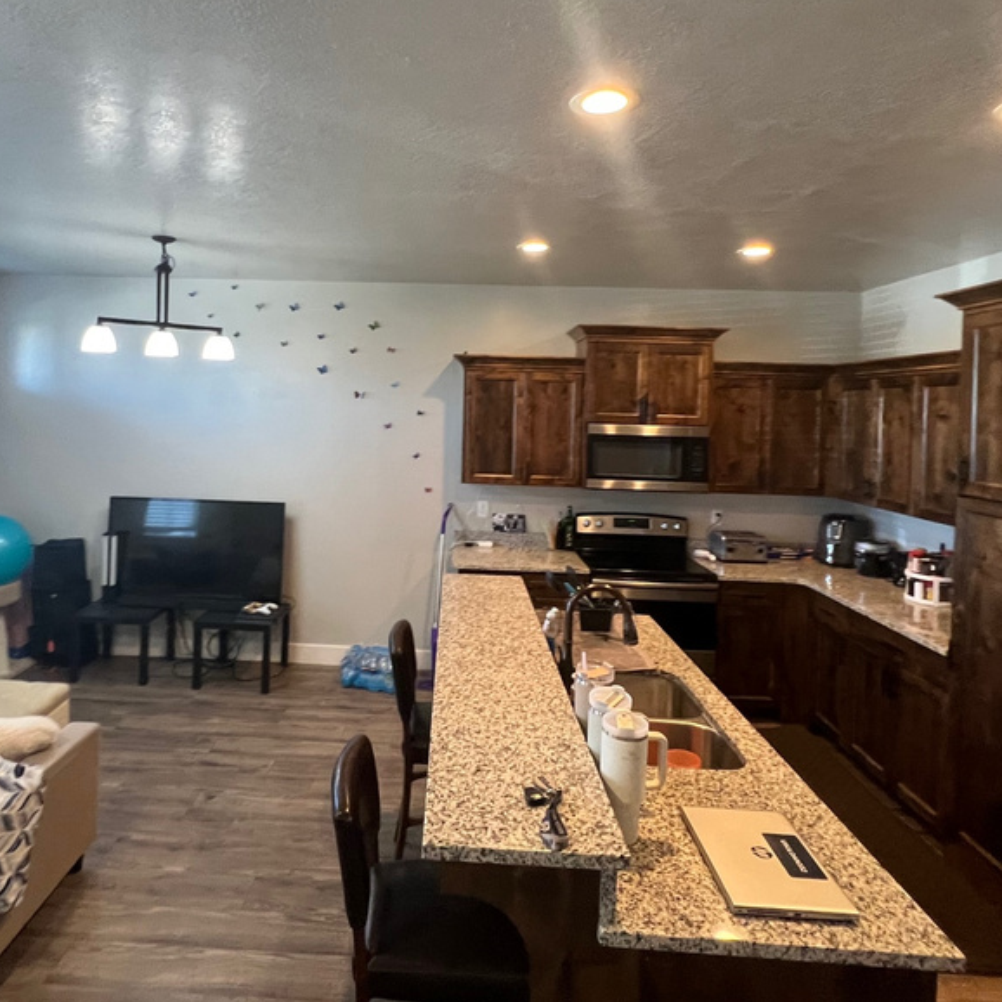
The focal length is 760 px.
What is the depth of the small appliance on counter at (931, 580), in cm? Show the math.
Opposite edges: (928, 550), (928, 604)
Physical span ≈ 27.4 cm
Span in pixels = 604 − 550 = 54 px
Depth = focal length × physical span / span in pixels = 760 × 27.4 / 54 = 385.6 cm
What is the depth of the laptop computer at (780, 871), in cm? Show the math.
Opposite edges: (683, 808), (858, 917)
Physical span ≈ 40.3 cm
Span in pixels = √((858 − 683)² + (917 − 808)²) = 206 px
Depth = focal length × physical span / span in pixels = 760 × 40.3 / 206 = 148.7 cm
